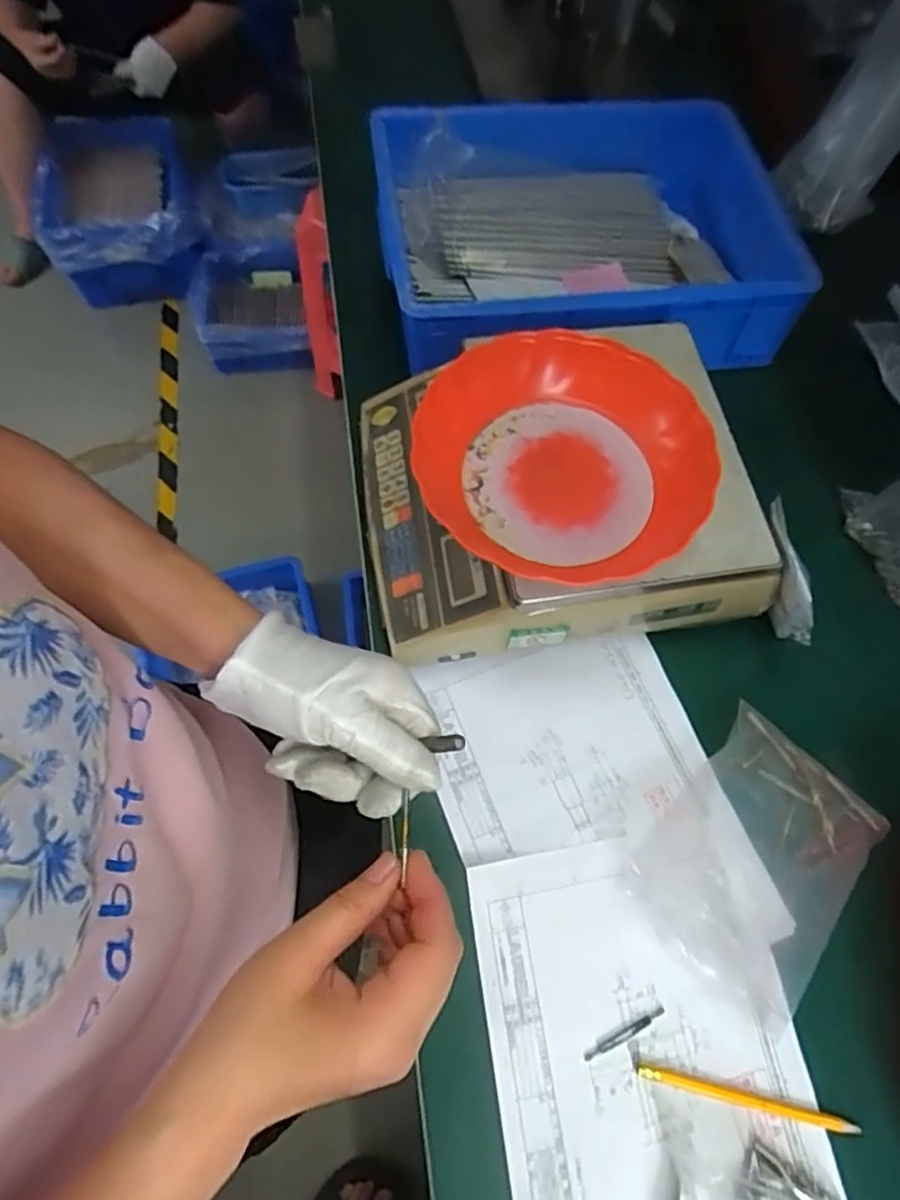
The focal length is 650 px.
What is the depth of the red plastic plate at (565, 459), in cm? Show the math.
Edge pixels: (410, 461), (721, 461)
Physical size across the view ≈ 23.2 cm
Size in the image = 721 - 410 = 311 px
Depth = focal length × physical size / size in the image = 650 × 23.2 / 311 = 48.5 cm
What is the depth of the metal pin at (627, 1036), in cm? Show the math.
Edge pixels: (583, 1058), (664, 1010)
Physical size across the view ≈ 6.5 cm
Size in the image = √((664 - 583)² + (1058 - 1010)²) = 94 px
Depth = focal length × physical size / size in the image = 650 × 6.5 / 94 = 44.9 cm
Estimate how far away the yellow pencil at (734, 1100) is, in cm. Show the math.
Edge pixels: (634, 1067), (861, 1131)
Physical size across the view ≈ 15.8 cm
Size in the image = √((861 - 634)² + (1131 - 1067)²) = 236 px
Depth = focal length × physical size / size in the image = 650 × 15.8 / 236 = 43.5 cm
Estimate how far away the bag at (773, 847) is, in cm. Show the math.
Edge pixels: (823, 766), (681, 963)
Physical size across the view ≈ 18.5 cm
Size in the image = √((823 - 681)² + (963 - 766)²) = 243 px
Depth = focal length × physical size / size in the image = 650 × 18.5 / 243 = 49.5 cm
